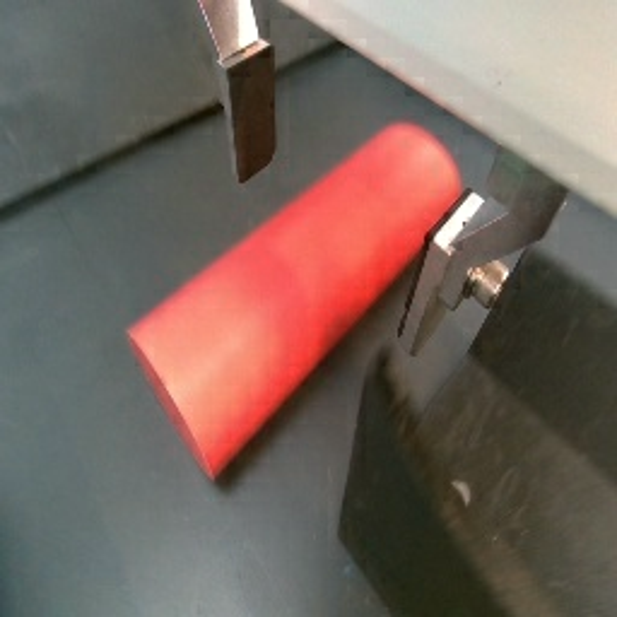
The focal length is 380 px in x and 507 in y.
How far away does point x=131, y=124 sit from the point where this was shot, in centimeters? Its depth is about 23.5cm.
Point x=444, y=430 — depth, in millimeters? About 139mm from the camera.
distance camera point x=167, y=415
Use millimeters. Somewhere near 150mm.
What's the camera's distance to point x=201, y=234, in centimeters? 20.3cm, roughly.
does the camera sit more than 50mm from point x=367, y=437 Yes.
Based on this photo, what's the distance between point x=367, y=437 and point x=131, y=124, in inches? approx 8.8in
